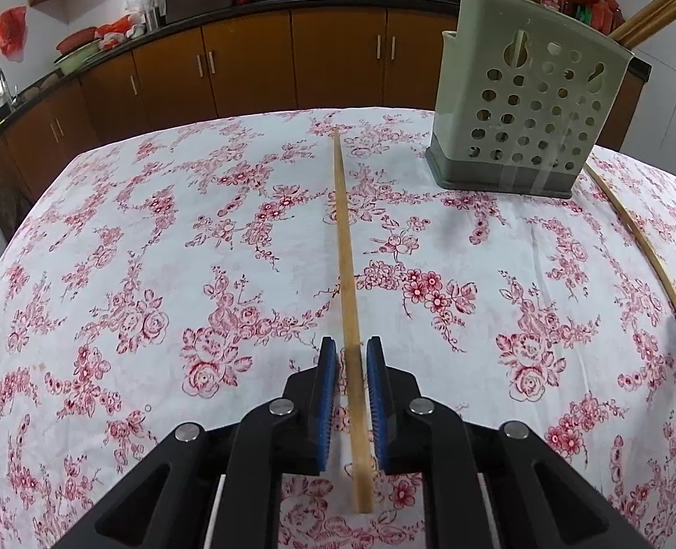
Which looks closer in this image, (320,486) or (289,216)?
(320,486)

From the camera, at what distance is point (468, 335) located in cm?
13.3

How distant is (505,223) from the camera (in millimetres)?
180

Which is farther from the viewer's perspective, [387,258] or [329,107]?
[329,107]

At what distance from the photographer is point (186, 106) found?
1.15 metres

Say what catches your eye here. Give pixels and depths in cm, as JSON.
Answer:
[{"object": "holder", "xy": [527, 111], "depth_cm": 15.0}, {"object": "floral worktop", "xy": [153, 246], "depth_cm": 17.5}]

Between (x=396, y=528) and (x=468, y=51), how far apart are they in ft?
0.75

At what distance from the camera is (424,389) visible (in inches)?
4.65

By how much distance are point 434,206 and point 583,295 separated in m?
0.11

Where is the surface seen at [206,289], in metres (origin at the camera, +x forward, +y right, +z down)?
(0.153, -0.070, 0.008)

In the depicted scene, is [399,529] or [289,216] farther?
[289,216]

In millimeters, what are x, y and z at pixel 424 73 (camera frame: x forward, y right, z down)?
(1072, 361, -855)

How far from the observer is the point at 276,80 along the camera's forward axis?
3.621 feet

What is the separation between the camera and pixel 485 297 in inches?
5.72

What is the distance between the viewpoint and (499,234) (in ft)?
0.57

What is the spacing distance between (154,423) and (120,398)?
0.03m

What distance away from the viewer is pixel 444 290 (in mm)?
149

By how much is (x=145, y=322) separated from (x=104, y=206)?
0.495 ft
